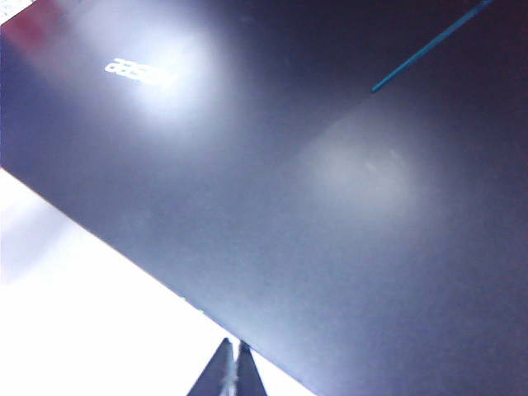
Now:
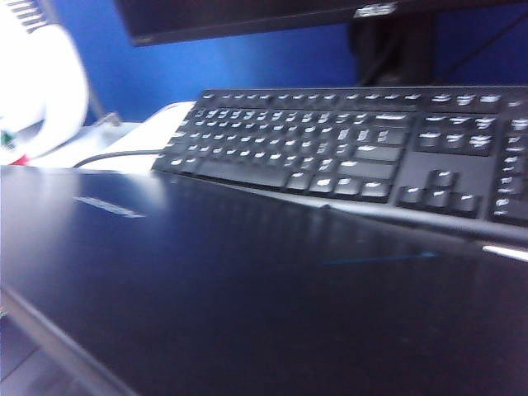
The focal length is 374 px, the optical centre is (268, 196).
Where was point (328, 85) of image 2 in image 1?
out of view
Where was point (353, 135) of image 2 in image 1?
out of view
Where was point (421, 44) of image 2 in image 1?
out of view
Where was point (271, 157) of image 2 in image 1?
out of view
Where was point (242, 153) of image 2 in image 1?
out of view
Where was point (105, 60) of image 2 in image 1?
out of view
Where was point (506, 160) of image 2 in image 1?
out of view
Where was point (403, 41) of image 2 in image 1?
out of view
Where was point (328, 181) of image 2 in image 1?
out of view
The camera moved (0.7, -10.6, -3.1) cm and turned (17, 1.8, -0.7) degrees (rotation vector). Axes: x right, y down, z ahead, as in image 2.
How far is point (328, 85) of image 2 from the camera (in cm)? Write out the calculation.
Same point in image 1: out of view, so can't triangulate
Depth by eye ≈ 53.1 cm
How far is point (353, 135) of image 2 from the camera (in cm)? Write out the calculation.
Same point in image 1: out of view, so can't triangulate
Depth by eye ≈ 35.4 cm
